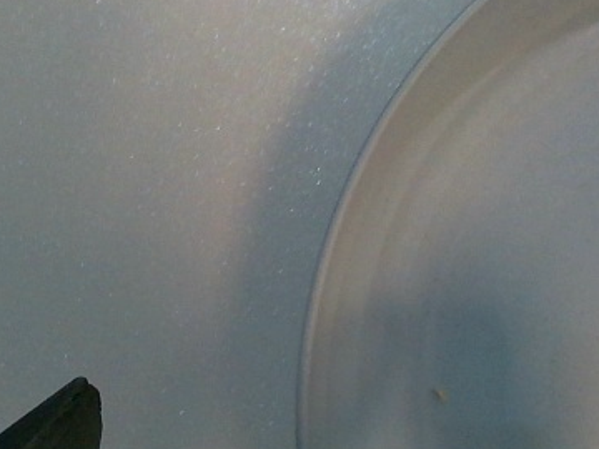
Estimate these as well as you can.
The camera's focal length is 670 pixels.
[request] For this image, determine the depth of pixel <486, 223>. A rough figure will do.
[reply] 13 cm
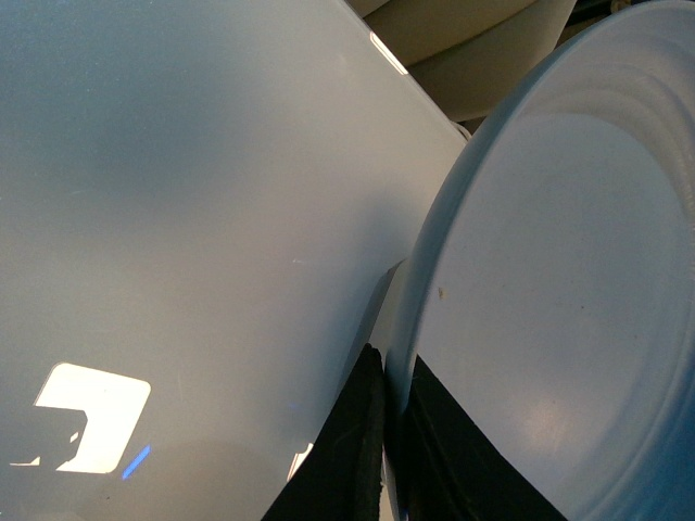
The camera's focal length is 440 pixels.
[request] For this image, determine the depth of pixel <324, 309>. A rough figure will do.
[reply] 45 cm
